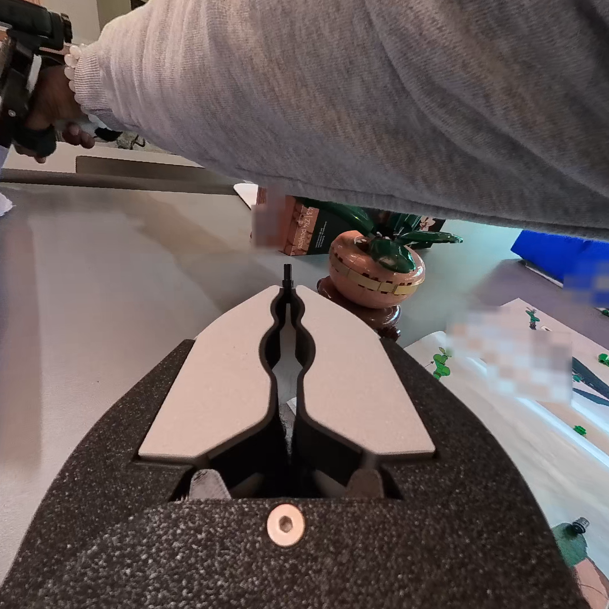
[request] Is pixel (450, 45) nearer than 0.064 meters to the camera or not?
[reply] No
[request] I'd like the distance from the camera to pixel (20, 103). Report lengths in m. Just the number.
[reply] 0.291
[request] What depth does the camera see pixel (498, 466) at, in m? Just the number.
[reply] 0.063
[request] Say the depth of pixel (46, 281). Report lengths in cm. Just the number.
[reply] 23.5
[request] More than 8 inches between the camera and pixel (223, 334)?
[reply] No
